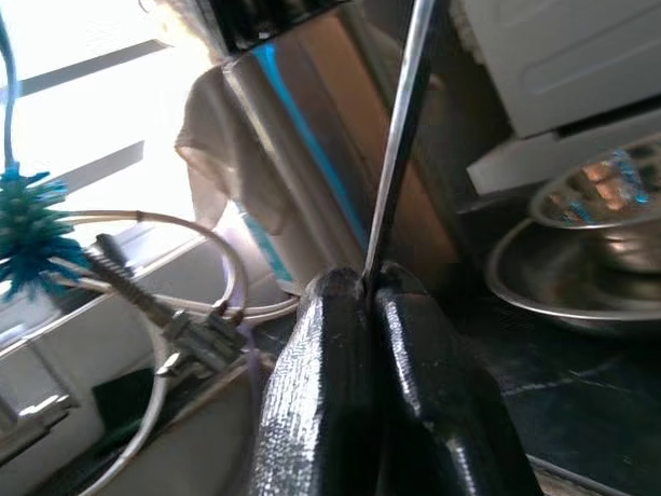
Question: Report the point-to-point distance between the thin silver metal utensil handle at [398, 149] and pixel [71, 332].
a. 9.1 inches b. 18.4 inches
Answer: b

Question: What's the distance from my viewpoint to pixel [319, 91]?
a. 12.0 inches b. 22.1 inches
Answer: a

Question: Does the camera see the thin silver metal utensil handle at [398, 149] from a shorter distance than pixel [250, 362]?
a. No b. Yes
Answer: b

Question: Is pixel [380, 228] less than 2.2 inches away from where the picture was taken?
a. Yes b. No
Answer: b

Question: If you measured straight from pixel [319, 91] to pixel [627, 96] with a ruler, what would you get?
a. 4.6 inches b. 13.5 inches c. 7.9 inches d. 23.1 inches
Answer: b

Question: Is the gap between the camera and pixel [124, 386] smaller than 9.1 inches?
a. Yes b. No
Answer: b

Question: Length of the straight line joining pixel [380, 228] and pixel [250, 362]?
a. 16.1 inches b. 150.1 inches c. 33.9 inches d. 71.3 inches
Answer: a

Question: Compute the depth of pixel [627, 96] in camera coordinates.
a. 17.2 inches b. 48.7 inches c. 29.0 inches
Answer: a

